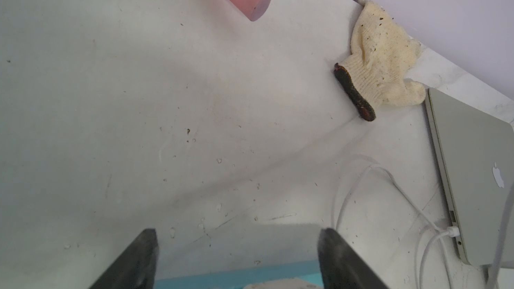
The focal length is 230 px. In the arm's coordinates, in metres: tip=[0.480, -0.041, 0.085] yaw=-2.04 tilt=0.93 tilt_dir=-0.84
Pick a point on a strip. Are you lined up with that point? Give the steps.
Strip: pixel (198, 280)
Going straight down, the gripper lands at: (194, 230)
Error right in the picture ≈ 0.004 m
Error up in the picture ≈ -0.027 m
Picture right, in the arm's axes = (cos(yaw), sin(yaw)) = (cos(-2.04), sin(-2.04)) = (-0.452, -0.892)
Picture up, in the arm's axes = (-sin(yaw), cos(yaw)) = (0.892, -0.452)
Move = error right · picture right + error up · picture up = 0.004 · (-0.452, -0.892) + (-0.027) · (0.892, -0.452) = (-0.026, 0.009) m
Goal = tip + move = (0.480, -0.041) + (-0.026, 0.009) = (0.454, -0.032) m
Length of the move = √((-0.026)² + 0.009²) = 0.028 m
Lined up (within 0.02 m)? 0.028 ≥ 0.02, so no
